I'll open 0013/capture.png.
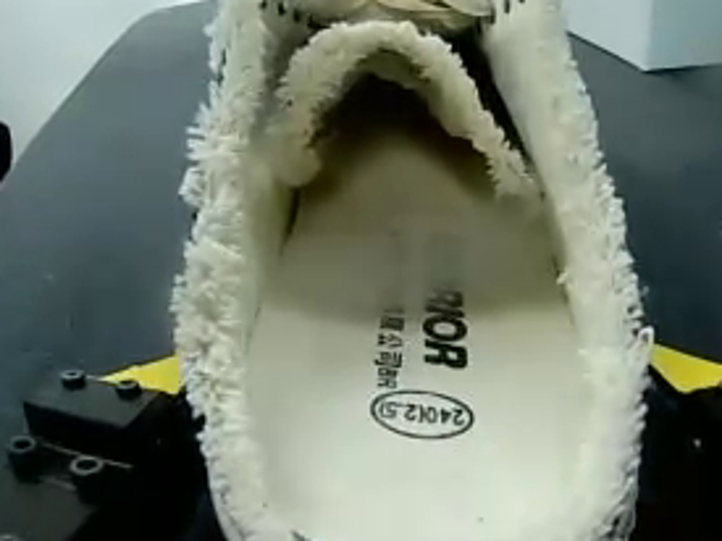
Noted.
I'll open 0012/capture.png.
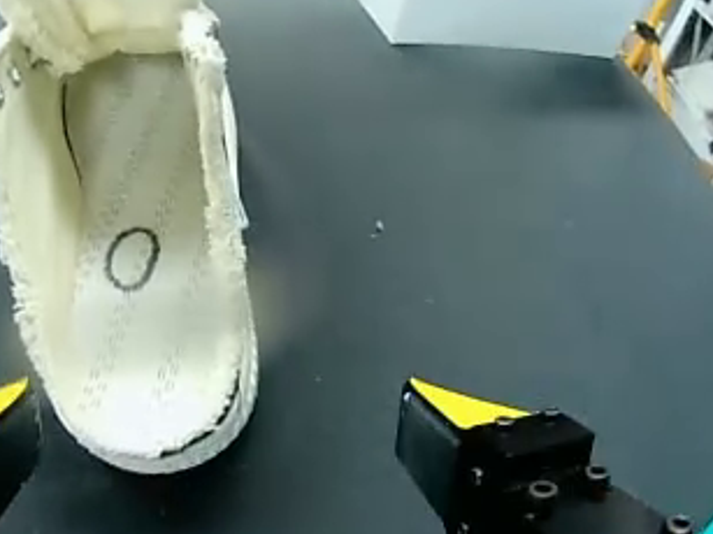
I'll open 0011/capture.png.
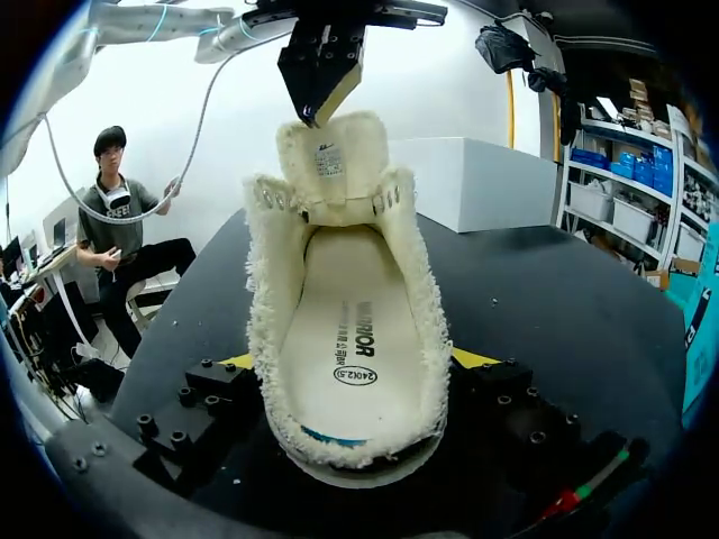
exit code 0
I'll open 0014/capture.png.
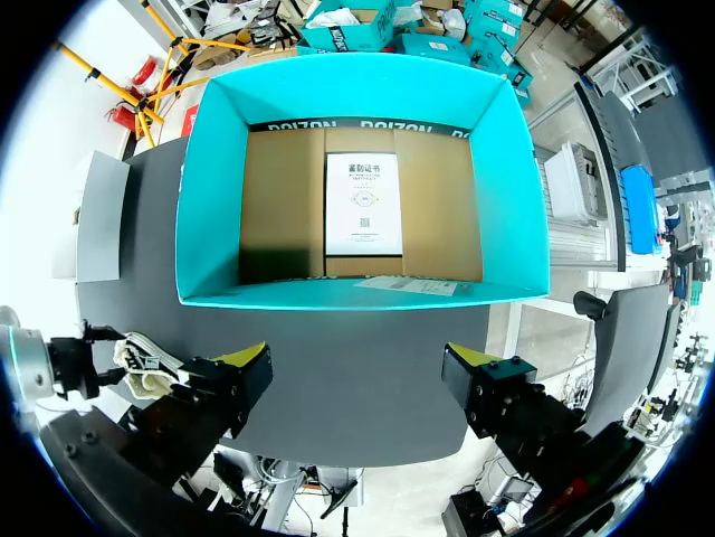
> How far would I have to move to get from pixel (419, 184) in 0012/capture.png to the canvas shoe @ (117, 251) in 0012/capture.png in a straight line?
It's about 16.4 cm.
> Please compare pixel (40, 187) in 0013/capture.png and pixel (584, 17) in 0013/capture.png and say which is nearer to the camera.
That would be pixel (40, 187) in 0013/capture.png.
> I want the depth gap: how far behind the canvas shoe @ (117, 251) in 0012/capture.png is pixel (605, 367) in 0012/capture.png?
That's about 5.0 cm.
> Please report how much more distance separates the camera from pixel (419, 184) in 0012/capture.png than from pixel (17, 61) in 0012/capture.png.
About 13.5 cm further away.
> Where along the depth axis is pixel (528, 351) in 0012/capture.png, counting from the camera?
Looks like 23.2 cm.
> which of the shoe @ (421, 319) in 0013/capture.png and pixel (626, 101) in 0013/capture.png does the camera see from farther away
I think pixel (626, 101) in 0013/capture.png.
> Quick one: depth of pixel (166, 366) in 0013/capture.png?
The depth is 10.7 cm.
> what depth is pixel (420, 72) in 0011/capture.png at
Roughly 120.5 cm.
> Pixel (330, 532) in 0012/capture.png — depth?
That's 16.6 cm.
